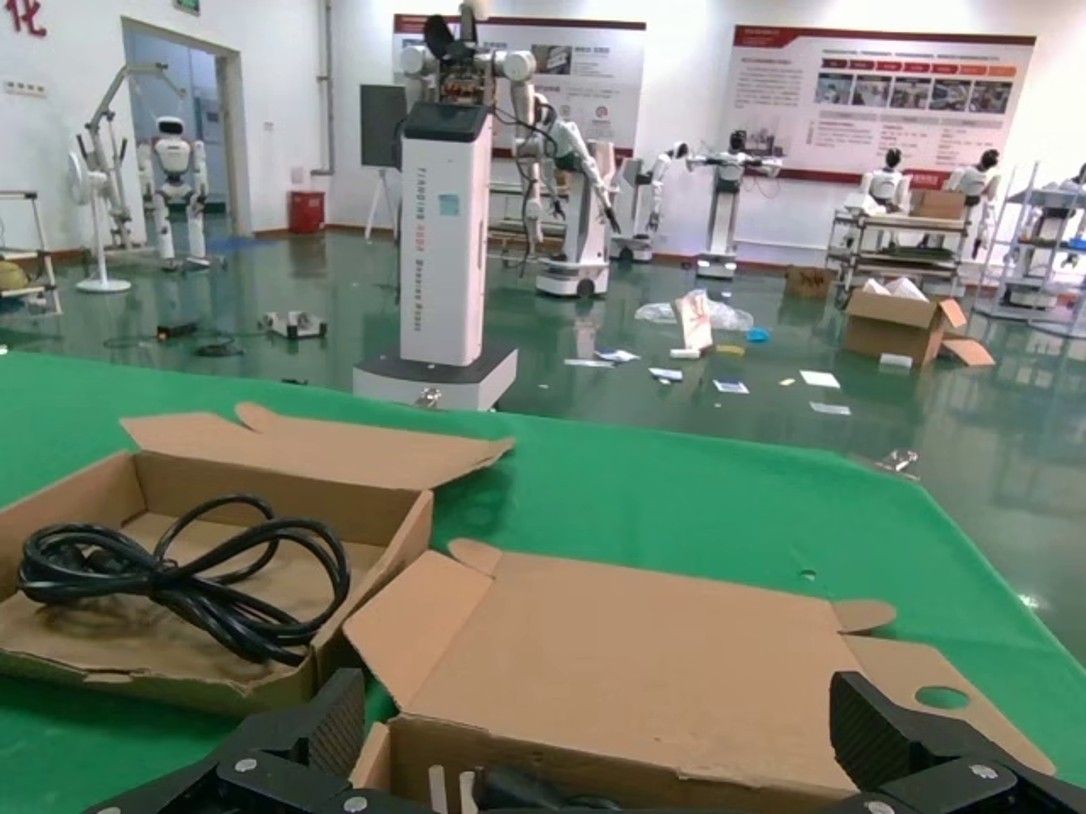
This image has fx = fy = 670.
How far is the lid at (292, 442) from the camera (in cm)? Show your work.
Physical size: about 30.5 cm
Opposite edges: (123, 419), (477, 468)
Apparent size = sqrt((477 - 123)^2 + (468 - 419)^2) = 357 px
Depth = focal length * physical size / apparent size = 670 * 30.5 / 357 = 57.2 cm
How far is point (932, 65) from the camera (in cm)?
614.5
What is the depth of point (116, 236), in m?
5.444
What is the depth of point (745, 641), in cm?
40.2
